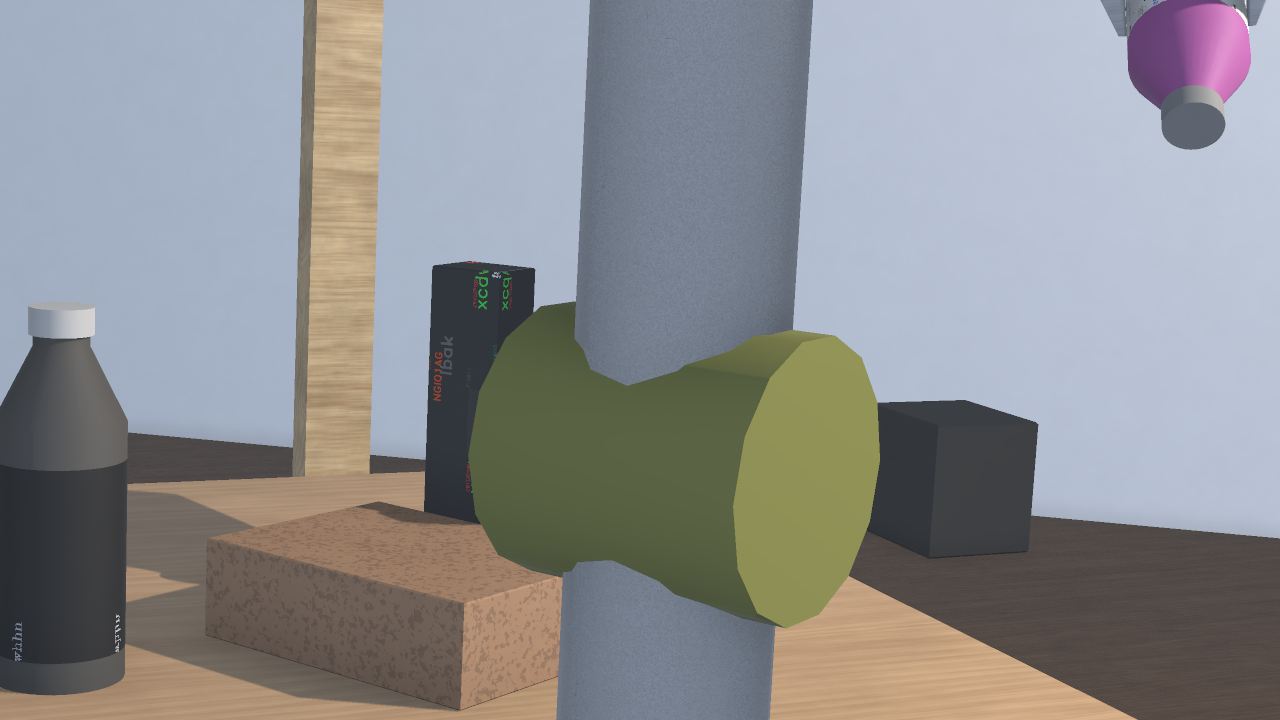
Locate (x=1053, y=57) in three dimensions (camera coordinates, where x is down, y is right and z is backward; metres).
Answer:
(-0.646, 0.882, -4.400)

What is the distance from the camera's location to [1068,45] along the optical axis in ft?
14.40

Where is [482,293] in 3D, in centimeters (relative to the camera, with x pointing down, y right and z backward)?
(-3.6, -8.5, -111.8)

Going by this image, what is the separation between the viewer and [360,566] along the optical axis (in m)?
1.01

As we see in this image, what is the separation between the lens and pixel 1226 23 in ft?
3.33

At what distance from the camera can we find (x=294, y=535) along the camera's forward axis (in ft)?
3.49

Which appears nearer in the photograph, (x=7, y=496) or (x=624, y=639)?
(x=624, y=639)

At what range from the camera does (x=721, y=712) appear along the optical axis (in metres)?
0.68

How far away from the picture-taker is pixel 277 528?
3.536 ft

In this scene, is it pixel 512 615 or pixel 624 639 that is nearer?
pixel 624 639

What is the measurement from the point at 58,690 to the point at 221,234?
3.98 m

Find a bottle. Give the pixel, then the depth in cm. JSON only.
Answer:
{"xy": [62, 513], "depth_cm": 94.2}

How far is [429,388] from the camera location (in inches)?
44.95

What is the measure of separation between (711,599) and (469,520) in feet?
1.61

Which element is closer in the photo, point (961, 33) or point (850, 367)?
point (850, 367)

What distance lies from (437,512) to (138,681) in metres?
0.22

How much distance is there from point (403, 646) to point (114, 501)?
15.1cm

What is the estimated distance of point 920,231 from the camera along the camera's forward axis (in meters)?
4.51
